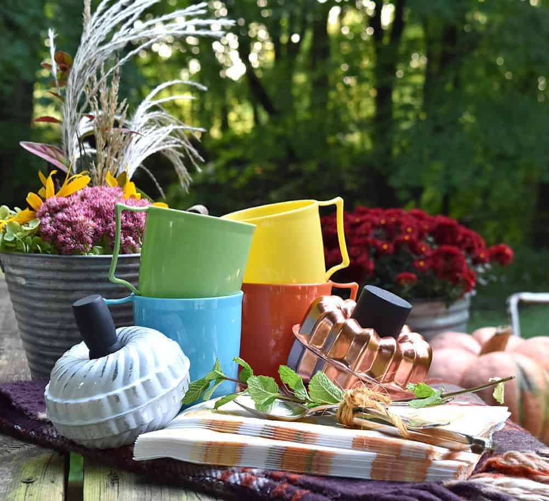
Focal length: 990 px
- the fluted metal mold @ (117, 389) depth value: 73 centimeters.
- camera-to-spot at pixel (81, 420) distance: 73 centimeters.
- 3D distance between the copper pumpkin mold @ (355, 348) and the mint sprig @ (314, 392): 5 centimeters.
